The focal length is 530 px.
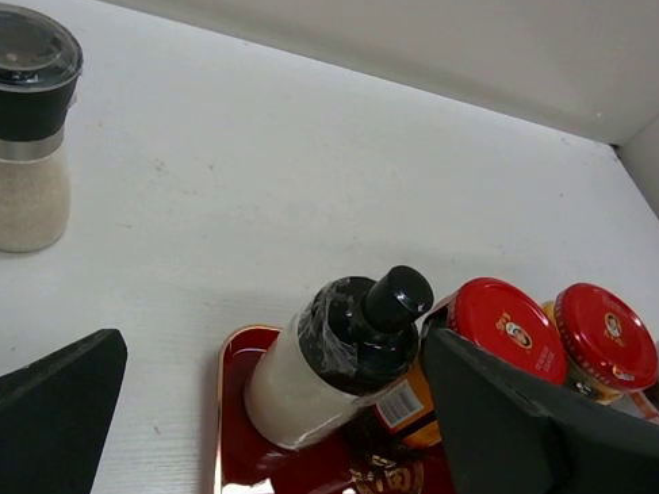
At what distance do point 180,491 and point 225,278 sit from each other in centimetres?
15.0

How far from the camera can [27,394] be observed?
0.09 m

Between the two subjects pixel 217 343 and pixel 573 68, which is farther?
pixel 573 68

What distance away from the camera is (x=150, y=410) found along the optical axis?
29.6 cm

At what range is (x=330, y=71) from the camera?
0.61m

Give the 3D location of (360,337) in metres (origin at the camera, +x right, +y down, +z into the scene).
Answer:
(0.014, 0.042, 0.246)

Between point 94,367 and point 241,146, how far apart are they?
0.36 metres

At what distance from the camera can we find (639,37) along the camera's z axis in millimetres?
704

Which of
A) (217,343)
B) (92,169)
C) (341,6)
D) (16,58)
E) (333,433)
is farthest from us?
(341,6)

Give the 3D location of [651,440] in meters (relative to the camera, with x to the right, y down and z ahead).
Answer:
(0.041, 0.025, 0.069)

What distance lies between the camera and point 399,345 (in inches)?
9.93

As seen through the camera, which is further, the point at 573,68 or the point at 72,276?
the point at 573,68

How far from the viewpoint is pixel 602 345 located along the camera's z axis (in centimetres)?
28.5

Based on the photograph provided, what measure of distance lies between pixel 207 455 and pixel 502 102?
2.087 feet

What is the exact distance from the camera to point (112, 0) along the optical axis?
20.34 inches

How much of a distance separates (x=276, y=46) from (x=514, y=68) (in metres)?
0.32

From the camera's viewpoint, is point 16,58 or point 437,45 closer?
point 16,58

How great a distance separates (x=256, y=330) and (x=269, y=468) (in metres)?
0.09

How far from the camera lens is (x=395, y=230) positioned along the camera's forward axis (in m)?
0.49

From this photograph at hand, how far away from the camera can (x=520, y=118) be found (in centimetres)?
77.8

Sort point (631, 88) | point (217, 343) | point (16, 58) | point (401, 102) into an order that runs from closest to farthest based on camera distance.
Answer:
point (16, 58) → point (217, 343) → point (401, 102) → point (631, 88)

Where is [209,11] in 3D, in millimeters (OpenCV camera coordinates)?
(-129, -250, 568)

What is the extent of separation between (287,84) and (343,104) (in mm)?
64
